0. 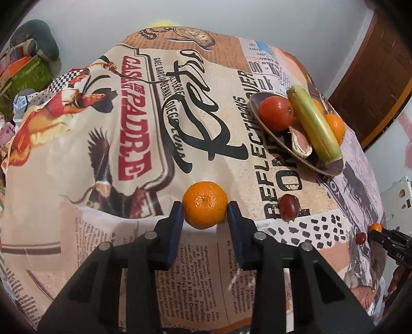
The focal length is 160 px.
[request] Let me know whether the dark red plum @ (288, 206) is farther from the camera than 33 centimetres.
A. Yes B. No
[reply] B
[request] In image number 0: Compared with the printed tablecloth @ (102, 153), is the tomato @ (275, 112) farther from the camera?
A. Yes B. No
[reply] A
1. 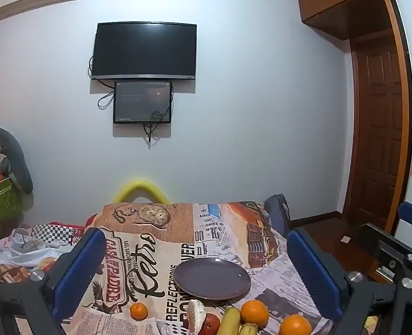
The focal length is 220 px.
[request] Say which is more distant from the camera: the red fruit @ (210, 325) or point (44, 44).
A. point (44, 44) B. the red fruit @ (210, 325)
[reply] A
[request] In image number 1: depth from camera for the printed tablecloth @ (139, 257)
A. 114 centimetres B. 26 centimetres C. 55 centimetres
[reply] C
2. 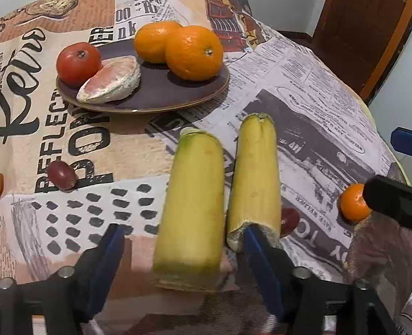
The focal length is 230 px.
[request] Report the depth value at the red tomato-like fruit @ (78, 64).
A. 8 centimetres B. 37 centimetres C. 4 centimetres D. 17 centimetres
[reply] D
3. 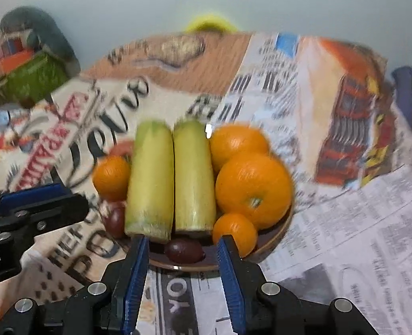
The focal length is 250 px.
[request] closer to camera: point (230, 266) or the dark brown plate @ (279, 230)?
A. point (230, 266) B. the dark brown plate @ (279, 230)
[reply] A
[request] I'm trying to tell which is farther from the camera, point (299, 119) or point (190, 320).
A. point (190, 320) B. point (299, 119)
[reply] B
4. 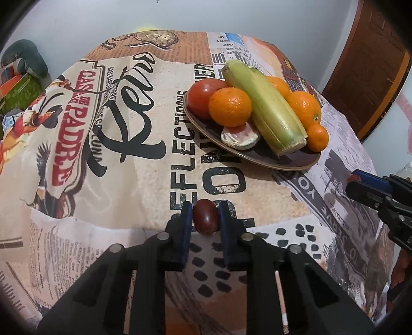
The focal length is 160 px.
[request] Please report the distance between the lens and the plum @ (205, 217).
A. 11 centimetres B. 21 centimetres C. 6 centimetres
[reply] A
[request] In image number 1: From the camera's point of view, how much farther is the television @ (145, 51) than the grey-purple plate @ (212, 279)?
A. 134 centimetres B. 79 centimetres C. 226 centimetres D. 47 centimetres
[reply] B
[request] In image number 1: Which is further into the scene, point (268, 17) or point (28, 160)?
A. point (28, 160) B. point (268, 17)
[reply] B
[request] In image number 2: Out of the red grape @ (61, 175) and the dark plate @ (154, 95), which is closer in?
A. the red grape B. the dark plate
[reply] A
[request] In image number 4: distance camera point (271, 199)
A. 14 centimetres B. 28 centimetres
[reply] A
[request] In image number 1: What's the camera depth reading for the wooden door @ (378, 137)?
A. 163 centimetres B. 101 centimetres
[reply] A
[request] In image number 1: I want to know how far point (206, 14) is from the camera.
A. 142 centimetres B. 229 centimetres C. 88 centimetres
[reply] A
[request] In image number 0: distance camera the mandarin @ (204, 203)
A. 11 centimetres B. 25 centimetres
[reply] A
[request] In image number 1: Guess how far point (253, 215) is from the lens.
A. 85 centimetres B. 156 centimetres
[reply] A
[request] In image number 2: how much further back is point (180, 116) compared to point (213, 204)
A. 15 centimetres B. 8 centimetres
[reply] B
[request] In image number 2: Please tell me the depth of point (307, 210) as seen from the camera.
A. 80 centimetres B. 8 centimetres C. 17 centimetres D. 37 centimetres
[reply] C
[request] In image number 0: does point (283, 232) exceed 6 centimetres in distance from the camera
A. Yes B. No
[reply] A
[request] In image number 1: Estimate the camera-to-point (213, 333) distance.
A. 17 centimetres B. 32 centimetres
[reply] B
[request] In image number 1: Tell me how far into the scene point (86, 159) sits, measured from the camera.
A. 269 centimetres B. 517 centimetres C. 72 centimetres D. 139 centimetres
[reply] D
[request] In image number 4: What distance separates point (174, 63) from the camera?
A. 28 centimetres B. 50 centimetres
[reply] A
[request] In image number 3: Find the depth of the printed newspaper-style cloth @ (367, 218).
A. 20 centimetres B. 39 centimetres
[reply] A
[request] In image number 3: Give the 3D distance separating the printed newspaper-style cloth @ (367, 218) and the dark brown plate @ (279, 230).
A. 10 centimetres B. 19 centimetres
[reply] A
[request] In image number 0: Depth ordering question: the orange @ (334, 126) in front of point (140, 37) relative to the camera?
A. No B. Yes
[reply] B
